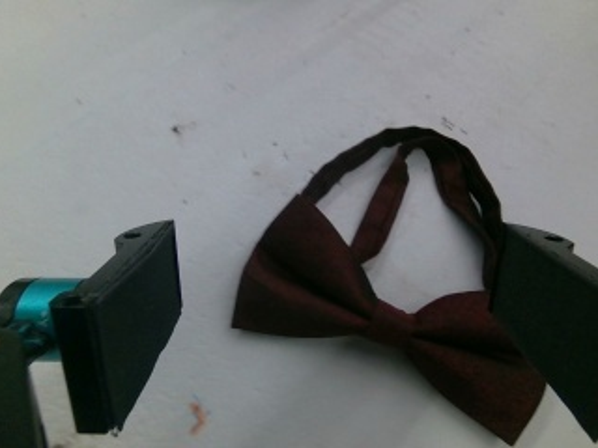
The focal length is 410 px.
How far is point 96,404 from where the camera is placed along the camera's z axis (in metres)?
0.07

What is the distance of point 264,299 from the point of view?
16.1 centimetres

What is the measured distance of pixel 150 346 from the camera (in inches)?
3.42

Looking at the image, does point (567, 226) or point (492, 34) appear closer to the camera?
point (567, 226)

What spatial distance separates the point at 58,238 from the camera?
183 millimetres

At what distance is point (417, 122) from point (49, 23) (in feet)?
0.75

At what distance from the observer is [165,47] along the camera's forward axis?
0.24 metres

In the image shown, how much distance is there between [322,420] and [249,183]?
0.365 ft

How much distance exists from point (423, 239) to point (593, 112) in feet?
0.46

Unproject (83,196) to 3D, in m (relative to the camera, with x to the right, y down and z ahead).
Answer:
(-0.104, -0.013, 0.193)

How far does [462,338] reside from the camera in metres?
0.15

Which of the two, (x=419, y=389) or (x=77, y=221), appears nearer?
(x=419, y=389)

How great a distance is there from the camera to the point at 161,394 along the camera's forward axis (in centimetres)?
15.7

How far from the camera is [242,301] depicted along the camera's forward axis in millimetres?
163

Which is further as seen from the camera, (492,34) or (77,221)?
(492,34)

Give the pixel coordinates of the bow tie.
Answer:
(311, 271)

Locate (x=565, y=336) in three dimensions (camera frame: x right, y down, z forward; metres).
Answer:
(0.052, 0.022, 0.079)

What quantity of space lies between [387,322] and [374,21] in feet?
0.65
